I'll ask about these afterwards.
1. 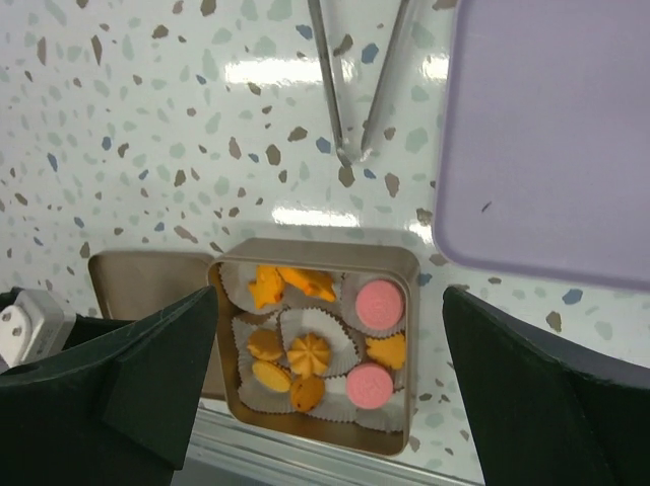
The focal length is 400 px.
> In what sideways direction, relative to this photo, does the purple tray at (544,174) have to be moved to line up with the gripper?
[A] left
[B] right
[A]
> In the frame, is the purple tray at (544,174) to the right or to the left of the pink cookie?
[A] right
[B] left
[A]
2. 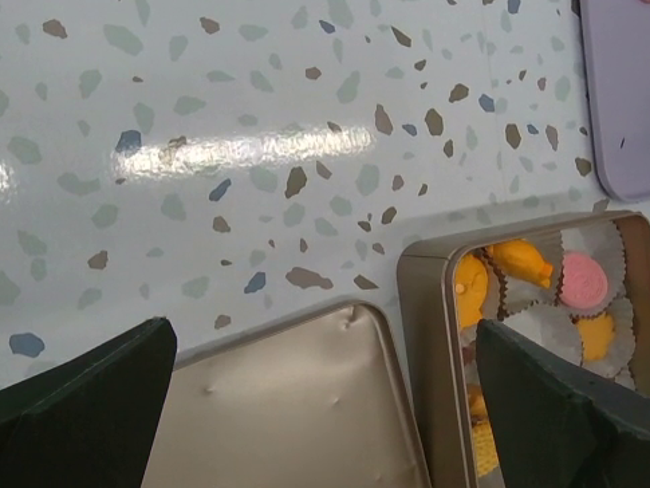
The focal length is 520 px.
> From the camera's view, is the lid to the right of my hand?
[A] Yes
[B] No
[B]
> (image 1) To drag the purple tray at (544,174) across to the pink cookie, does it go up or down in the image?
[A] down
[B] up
[A]
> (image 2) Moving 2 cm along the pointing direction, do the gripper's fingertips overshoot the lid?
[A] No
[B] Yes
[A]
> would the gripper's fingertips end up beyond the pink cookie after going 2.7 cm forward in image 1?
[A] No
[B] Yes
[A]
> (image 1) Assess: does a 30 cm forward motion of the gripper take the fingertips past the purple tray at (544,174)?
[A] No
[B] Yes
[B]
